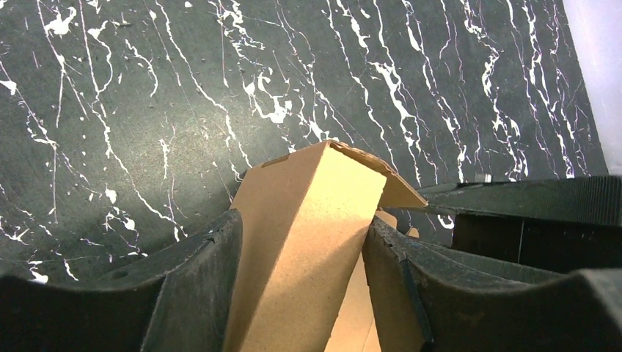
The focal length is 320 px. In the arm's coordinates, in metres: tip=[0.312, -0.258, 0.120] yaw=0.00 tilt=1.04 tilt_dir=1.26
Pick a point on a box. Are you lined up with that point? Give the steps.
Box: pixel (309, 197)
Going straight down, the gripper lands at: (300, 216)
Offset right in the picture ≈ -0.010 m (measured parallel to the ground, though from here the point appears right of the landing spot)
Offset up in the picture ≈ 0.008 m
Picture right, in the arm's axes = (cos(yaw), sin(yaw)) = (cos(0.00), sin(0.00)) = (1.000, 0.000)
Picture up, in the arm's axes = (-sin(yaw), cos(yaw)) = (0.000, 1.000)
Move = offset right · picture right + offset up · picture up = -0.010 · (1.000, 0.000) + 0.008 · (0.000, 1.000) = (-0.010, 0.008) m
Goal = tip + move = (0.312, -0.258) + (-0.010, 0.008) = (0.302, -0.250) m
Distance to move = √((-0.010)² + 0.008²) = 0.013 m
Lined up (within 0.02 m)? 0.013 < 0.02, so yes
